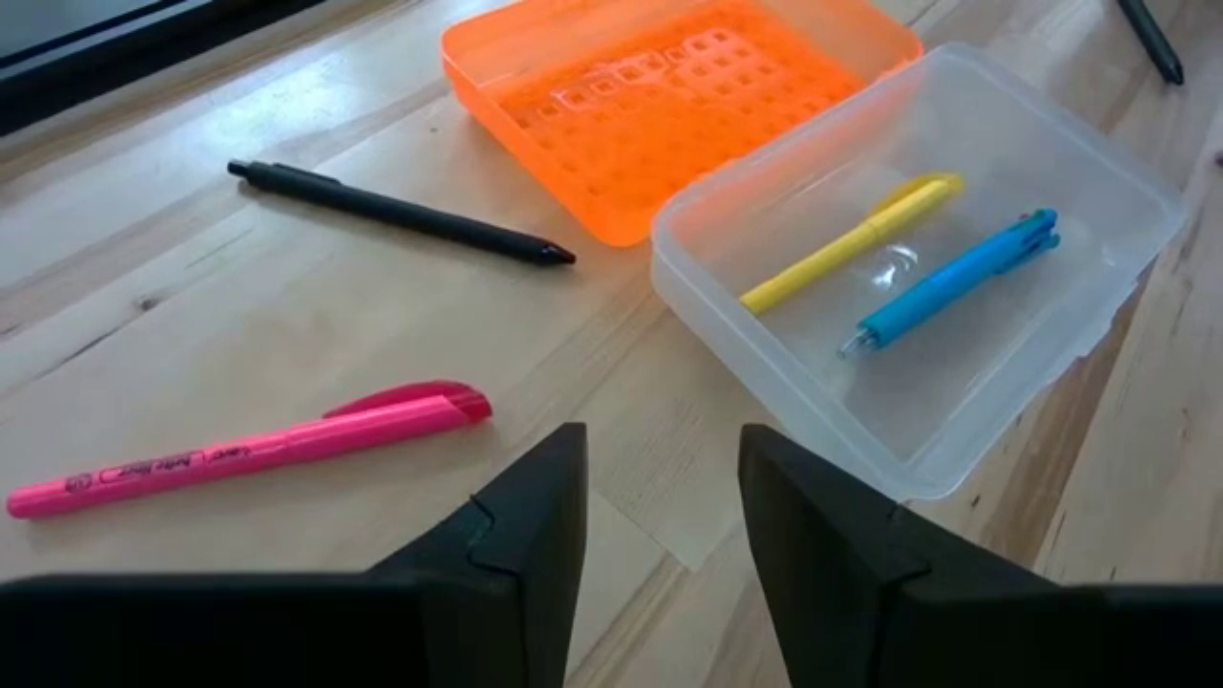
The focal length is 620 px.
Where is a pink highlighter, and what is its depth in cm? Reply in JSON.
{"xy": [409, 411], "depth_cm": 19.9}
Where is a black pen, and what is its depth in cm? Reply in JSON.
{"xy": [278, 178], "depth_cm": 24.6}
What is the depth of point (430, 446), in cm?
20.4
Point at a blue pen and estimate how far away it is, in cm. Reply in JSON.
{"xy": [1021, 241], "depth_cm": 27.3}
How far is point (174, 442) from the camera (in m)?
0.194
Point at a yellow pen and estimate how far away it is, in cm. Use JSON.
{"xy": [923, 193], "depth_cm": 28.4}
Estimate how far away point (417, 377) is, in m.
0.217
